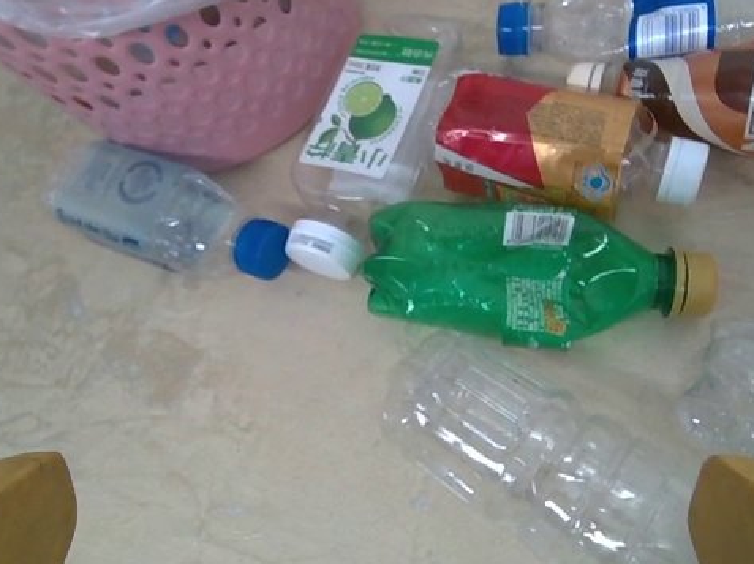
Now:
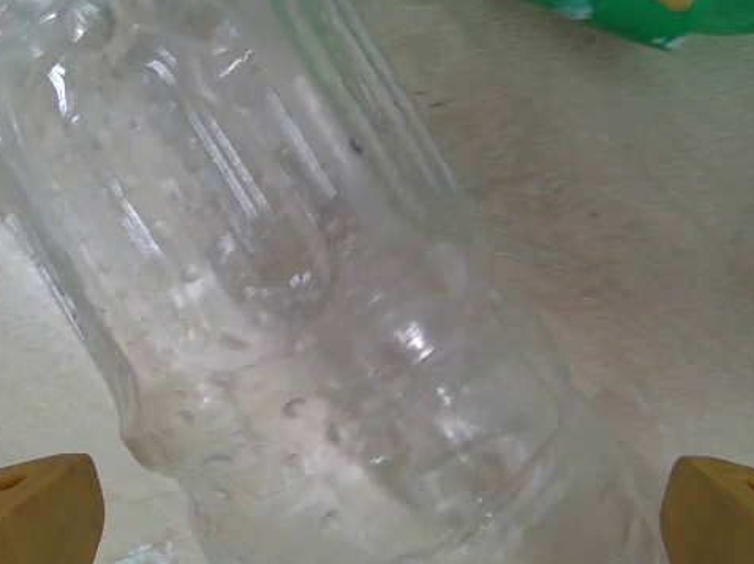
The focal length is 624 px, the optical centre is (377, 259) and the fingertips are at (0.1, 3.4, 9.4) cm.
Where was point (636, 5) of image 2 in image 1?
[549, 337]
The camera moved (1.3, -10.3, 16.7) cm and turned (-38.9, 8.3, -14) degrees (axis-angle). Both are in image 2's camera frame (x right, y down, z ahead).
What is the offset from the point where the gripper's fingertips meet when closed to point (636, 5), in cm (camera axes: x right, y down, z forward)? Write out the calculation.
In image 1: (549, 337)
Lens distortion: small
With the camera's turn undone = (549, 337) rotated by (38.9, -8.3, 14) degrees = (500, -82)
Parallax in x = 500 - 636 = -136 px
Pixels from centre = 500 - 377 = 123 px
Depth = (focal length * move right - pixels from centre * move ahead) / parallax = (624 * 1.3 - 123 * 16.7) / (-136) = (811.2 - 2054.1) / (-136) = -1242.9 / (-136) = 9.1 cm
Right of the camera = (x - centre x) * depth / focal length = (636 - 377) * 9.1 / 624 = 3.8 cm
Down from the camera = (y - centre y) * depth / focal length = (5 - 259) * 9.1 / 624 = -3.7 cm
Offset = (right, down, depth) - fingertips = (3.8, -3.7, 9.1) - (0.1, 3.4, 9.4) = (3.7, -7.1, -0.3) cm
Between the fingers? no
